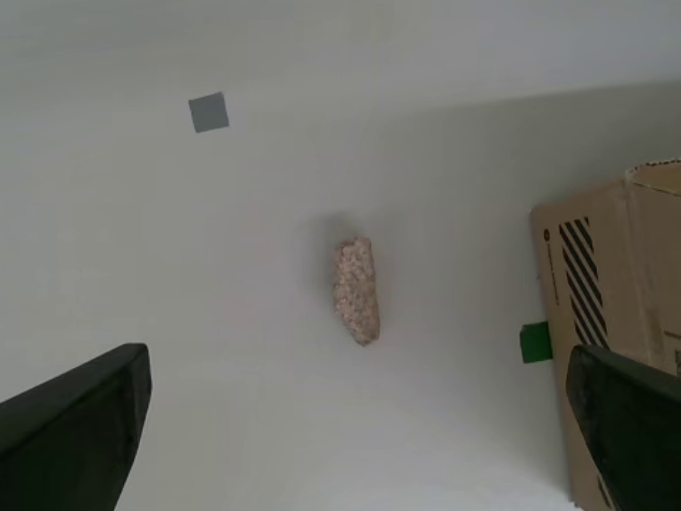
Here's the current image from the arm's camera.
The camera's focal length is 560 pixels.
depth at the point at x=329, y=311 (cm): 36.2
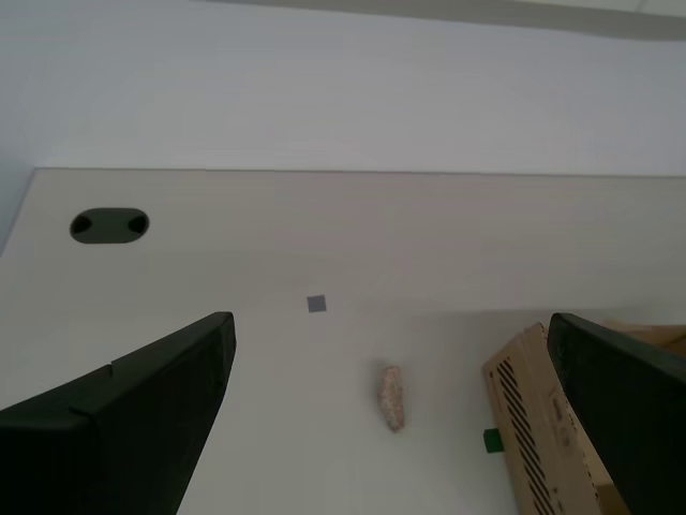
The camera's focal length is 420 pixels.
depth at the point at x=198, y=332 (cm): 9.1
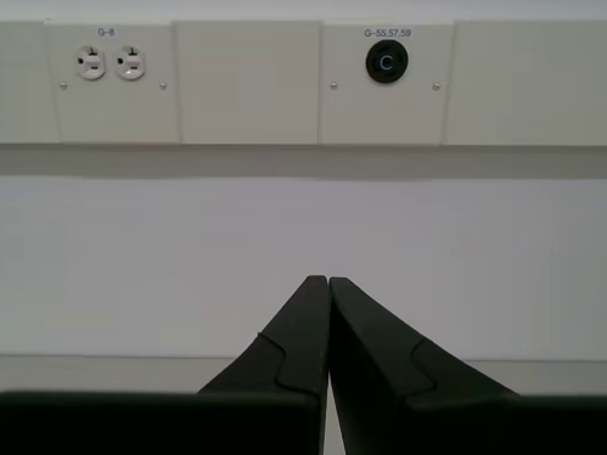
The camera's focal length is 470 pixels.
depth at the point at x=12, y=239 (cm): 57.6
